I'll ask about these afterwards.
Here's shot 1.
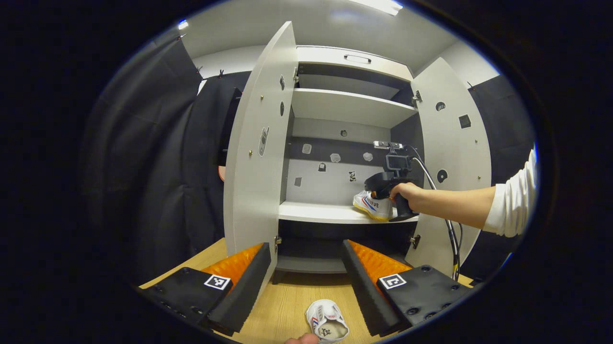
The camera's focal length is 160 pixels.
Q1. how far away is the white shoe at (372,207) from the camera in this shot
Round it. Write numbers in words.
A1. Thirty-eight centimetres.

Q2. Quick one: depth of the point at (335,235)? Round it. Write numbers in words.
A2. Sixty-five centimetres.

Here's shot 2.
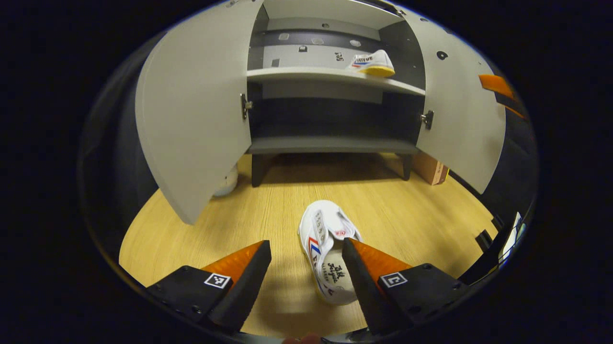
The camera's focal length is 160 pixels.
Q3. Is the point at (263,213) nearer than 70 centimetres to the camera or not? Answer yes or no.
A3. Yes.

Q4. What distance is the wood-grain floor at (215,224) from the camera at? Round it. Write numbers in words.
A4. Twenty-five centimetres.

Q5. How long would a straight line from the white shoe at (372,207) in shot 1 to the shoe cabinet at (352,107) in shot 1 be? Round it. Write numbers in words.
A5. Forty-three centimetres.

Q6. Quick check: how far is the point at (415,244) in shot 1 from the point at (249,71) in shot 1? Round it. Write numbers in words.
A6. One hundred fifty-six centimetres.

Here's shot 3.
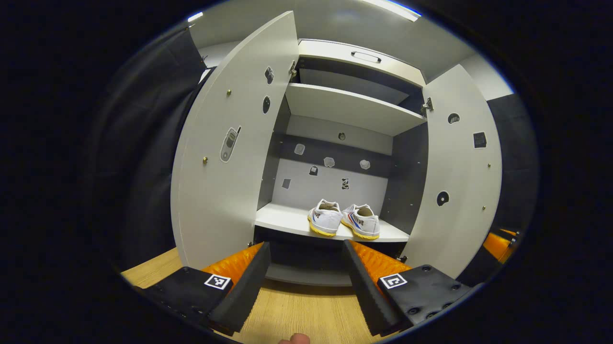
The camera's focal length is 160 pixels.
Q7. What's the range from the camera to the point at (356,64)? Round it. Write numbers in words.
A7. Thirty-seven centimetres.

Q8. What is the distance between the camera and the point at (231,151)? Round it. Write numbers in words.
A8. Twenty-two centimetres.

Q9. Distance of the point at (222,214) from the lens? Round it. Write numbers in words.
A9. Twenty-two centimetres.

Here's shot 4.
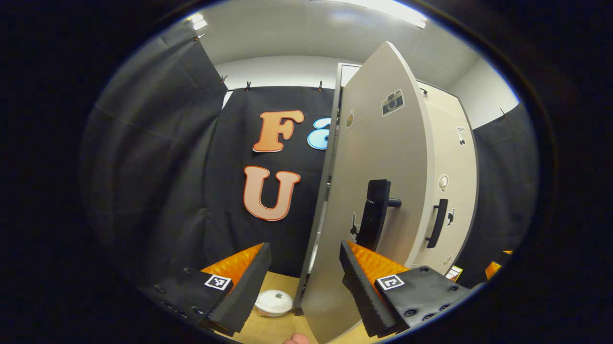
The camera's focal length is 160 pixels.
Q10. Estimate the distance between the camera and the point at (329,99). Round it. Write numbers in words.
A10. Eighty-eight centimetres.

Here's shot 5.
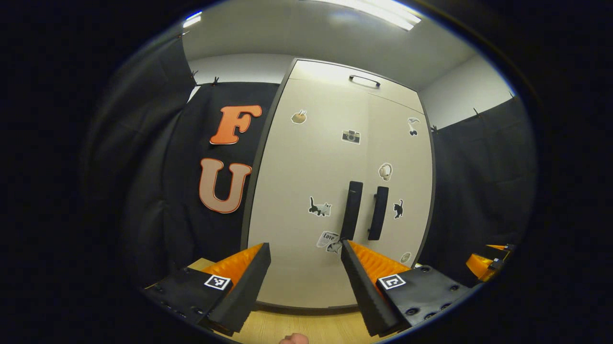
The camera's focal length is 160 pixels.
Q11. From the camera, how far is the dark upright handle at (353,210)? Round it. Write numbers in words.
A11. Thirty-one centimetres.

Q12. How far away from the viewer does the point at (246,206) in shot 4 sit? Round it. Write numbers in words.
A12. Eighty-five centimetres.

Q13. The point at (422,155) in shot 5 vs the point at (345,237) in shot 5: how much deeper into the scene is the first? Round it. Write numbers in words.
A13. Seven centimetres.

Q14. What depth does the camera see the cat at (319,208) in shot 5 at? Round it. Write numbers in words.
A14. Thirty-four centimetres.

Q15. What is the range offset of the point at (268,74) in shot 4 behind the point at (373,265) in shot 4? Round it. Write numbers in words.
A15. Ninety-three centimetres.

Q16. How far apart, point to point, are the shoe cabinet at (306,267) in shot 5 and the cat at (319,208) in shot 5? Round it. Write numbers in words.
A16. Eighteen centimetres.

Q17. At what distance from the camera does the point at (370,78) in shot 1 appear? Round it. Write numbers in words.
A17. Fifty centimetres.

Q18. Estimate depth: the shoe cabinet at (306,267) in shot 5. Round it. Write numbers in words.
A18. Thirty-two centimetres.

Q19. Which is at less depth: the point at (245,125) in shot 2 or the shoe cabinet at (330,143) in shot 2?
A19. The point at (245,125) in shot 2.

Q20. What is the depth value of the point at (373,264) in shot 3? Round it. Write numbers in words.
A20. Nine centimetres.

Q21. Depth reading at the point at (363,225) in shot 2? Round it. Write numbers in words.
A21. Twenty-six centimetres.

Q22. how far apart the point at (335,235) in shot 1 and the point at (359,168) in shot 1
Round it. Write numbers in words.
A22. Thirty-seven centimetres.

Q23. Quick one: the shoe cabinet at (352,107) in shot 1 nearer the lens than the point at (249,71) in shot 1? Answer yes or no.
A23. Yes.

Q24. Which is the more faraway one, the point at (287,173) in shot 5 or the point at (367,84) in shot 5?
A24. The point at (367,84) in shot 5.

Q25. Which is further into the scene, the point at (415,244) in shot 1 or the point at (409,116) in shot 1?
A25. The point at (409,116) in shot 1.

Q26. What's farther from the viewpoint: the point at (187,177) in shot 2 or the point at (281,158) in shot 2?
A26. The point at (281,158) in shot 2.

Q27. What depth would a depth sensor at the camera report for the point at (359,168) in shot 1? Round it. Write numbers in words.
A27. Sixty-nine centimetres.

